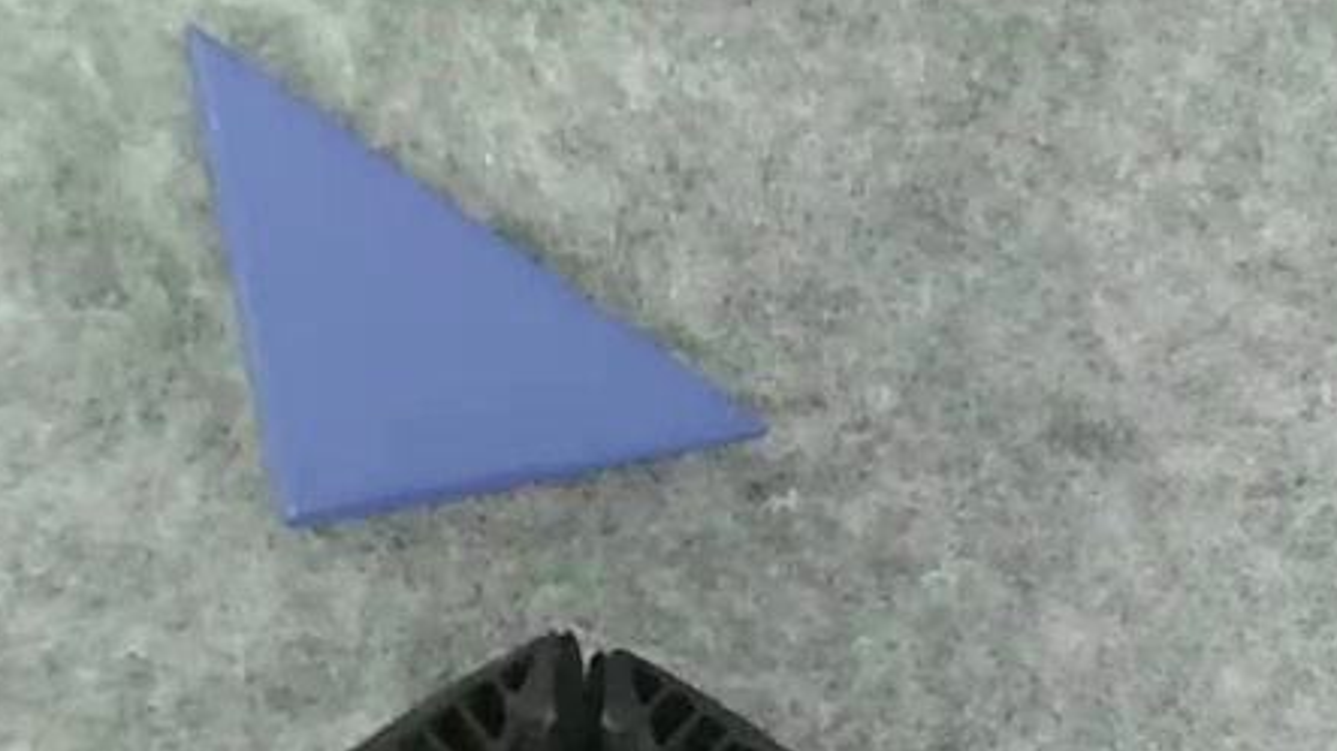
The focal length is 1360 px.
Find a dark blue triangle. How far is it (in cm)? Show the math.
Location: (399, 333)
Edge pixels: (281, 512), (480, 224)
Apparent span = sqrt((480 - 281)^2 + (512 - 224)^2) = 350 px
Real span ≈ 3.3 cm
Distance = focal length * real span / apparent span = 1360 * 3.3 / 350 = 12.8 cm
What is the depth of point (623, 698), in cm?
12.0
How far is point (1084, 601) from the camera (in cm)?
14.8
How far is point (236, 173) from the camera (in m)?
0.127
